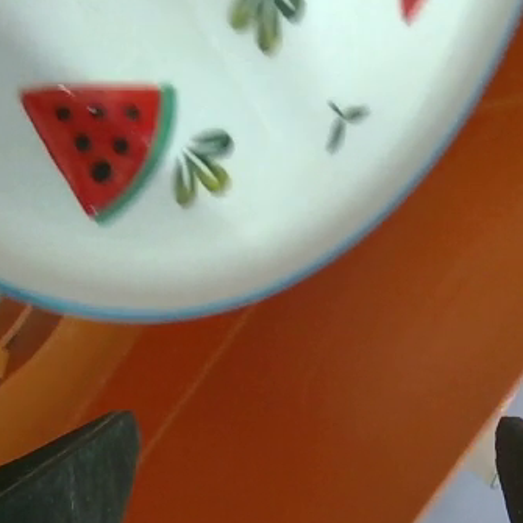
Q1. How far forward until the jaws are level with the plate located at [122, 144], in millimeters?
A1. approximately 49 millimeters

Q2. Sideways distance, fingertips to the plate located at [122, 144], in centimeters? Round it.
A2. 5 centimeters to the left

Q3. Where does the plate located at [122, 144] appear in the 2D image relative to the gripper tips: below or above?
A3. above

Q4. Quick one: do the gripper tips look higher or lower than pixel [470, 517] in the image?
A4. higher

